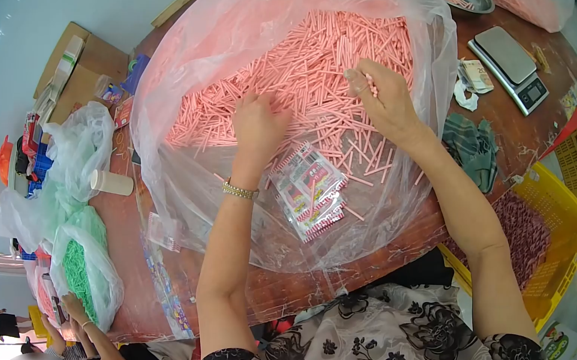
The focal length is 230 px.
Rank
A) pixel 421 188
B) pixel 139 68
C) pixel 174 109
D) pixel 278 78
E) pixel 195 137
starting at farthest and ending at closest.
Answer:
pixel 139 68 → pixel 195 137 → pixel 278 78 → pixel 174 109 → pixel 421 188

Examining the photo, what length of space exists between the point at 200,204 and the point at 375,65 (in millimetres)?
400

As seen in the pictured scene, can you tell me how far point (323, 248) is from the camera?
1.190 feet

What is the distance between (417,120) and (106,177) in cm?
69.9

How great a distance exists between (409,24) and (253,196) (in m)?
0.38

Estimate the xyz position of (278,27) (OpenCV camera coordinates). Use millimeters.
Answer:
(-16, -256, 324)

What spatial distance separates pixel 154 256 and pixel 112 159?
426 millimetres

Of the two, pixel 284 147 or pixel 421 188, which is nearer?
pixel 421 188

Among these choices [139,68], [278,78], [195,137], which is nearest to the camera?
[278,78]

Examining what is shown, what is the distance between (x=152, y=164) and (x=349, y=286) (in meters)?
0.40

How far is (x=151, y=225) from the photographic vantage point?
485 mm

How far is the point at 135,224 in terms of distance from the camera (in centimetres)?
54.4

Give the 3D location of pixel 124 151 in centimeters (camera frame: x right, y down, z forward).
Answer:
(-55.2, -10.0, 63.2)

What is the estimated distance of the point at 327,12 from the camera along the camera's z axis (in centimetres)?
35.2

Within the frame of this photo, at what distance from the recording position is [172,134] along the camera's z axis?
1.660ft

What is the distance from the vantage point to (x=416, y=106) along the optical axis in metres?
0.30

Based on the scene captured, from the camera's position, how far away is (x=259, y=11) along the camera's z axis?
0.30 metres

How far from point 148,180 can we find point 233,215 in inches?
7.68

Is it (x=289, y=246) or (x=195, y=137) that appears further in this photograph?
(x=195, y=137)

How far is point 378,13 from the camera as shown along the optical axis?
281mm

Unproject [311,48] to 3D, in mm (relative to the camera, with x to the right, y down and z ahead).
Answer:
(45, -249, 383)

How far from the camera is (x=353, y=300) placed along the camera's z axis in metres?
0.33

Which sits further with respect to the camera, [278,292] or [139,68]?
[139,68]
